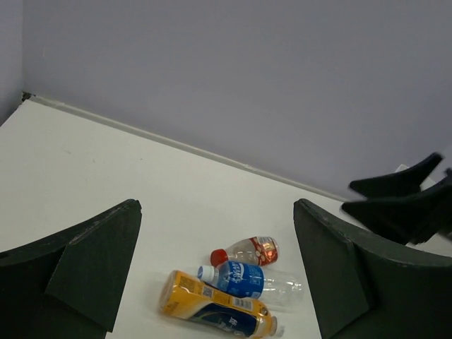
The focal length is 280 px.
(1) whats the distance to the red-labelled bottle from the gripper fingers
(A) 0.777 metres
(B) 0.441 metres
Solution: B
